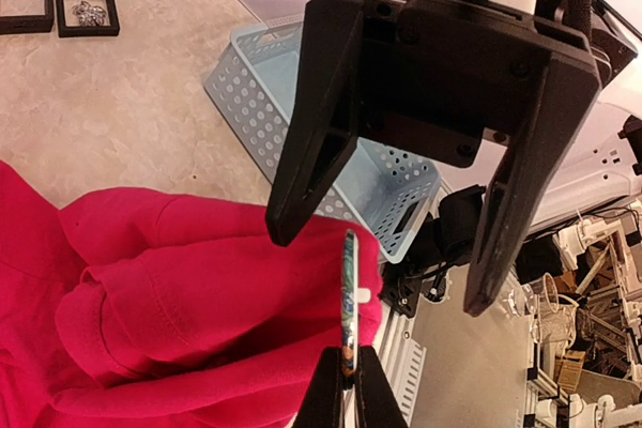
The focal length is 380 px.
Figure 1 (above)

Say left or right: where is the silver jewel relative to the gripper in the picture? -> left
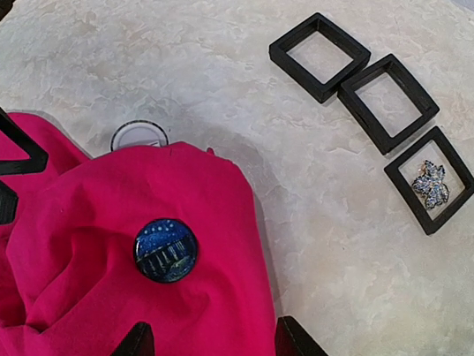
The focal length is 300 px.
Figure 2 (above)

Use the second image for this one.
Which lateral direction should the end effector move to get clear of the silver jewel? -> left
